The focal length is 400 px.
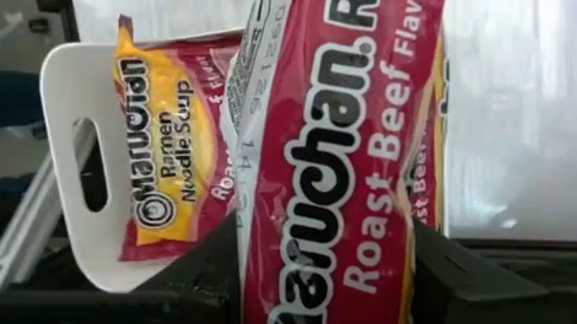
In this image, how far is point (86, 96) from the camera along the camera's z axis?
0.213 m

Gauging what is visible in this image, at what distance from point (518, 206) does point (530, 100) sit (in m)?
0.055

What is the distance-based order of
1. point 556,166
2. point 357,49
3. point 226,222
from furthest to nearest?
point 556,166 > point 226,222 > point 357,49

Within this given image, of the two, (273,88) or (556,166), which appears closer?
(273,88)

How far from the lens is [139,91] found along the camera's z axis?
7.25 inches

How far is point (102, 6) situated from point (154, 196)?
0.500 feet

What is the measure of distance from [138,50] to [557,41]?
0.648ft

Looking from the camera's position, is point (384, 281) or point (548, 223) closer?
point (384, 281)

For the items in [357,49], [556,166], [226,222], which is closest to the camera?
[357,49]

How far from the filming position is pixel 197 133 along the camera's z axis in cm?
19.5

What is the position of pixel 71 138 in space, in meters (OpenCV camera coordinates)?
(-0.121, -0.013, 0.214)

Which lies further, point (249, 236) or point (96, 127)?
point (96, 127)

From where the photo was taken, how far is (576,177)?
7.89 inches

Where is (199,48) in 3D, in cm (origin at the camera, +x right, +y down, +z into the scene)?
(-4.2, -5.4, 18.4)

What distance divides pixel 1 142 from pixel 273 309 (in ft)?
5.765

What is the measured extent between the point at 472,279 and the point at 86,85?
21.1cm

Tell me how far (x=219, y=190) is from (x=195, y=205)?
16mm

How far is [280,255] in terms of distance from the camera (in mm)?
60

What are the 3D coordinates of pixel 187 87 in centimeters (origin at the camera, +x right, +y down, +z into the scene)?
(-4.9, -3.6, 18.7)

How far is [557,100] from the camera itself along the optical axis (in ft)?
0.641

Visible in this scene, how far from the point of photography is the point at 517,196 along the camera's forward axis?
0.211m

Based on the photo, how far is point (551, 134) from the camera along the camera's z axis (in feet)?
0.654

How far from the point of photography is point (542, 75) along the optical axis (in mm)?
195
